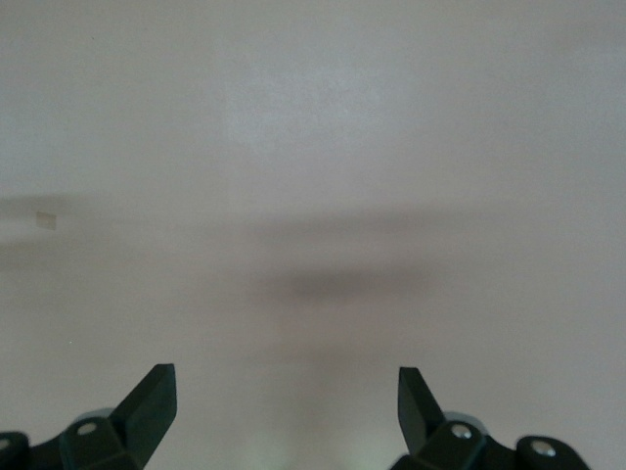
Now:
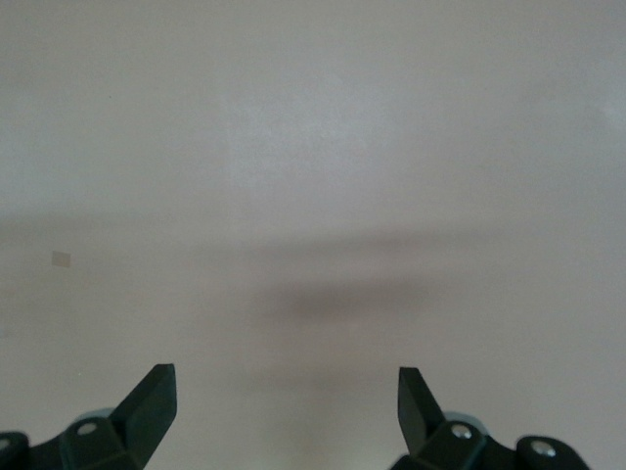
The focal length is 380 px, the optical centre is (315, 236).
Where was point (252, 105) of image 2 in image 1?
[252, 50]
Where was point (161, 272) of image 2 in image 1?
[154, 236]
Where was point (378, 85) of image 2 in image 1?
[392, 28]
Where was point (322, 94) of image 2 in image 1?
[330, 38]
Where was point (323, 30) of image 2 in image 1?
out of view
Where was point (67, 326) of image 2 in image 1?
[55, 292]
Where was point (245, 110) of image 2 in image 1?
[244, 55]
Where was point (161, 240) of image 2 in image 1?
[153, 200]
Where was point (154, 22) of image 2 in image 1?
out of view
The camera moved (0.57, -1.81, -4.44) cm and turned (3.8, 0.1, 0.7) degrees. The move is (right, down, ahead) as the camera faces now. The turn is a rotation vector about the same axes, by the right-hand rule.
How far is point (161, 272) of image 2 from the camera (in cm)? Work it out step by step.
Same point in image 1: (154, 236)
Lens distortion: small
Corrected for the turn = (154, 236) rotated by (-3.8, -0.1, -0.7) degrees = (153, 263)
Shift in y = 263 − 272 = -9 px, too small to triangulate
Depth ≈ 59.5 cm
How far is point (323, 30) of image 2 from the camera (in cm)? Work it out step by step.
Same point in image 1: out of view, so can't triangulate
Depth ≈ 54.0 cm
